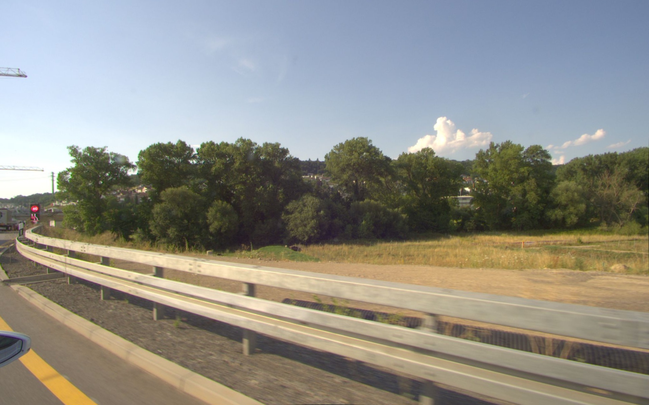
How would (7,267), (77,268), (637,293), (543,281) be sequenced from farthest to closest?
(543,281)
(637,293)
(7,267)
(77,268)

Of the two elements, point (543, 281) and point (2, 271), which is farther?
point (543, 281)

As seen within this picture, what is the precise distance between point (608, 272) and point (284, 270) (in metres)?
14.1

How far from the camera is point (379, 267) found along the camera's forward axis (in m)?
14.2

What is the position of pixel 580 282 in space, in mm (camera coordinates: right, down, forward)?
(9024, 2494, 11700)

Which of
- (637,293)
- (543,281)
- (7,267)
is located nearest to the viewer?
(7,267)

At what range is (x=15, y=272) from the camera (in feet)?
27.6

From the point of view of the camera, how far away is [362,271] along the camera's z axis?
13031 mm

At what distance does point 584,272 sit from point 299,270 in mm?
11746

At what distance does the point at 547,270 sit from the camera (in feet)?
45.7

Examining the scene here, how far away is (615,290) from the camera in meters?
10.3

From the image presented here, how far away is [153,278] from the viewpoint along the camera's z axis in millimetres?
11422

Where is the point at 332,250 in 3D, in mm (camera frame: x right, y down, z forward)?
(1706, 9190, 75983)

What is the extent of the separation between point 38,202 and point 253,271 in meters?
74.1

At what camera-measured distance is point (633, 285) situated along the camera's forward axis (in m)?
11.3

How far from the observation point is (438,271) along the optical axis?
13251mm

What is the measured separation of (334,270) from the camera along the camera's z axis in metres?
13.1

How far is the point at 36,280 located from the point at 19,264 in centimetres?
263

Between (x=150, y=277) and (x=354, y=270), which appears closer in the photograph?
(x=150, y=277)

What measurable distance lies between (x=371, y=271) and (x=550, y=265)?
865 cm

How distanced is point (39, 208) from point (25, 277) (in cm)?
7439

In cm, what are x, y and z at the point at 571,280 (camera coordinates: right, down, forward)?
(879, 249, 1185)
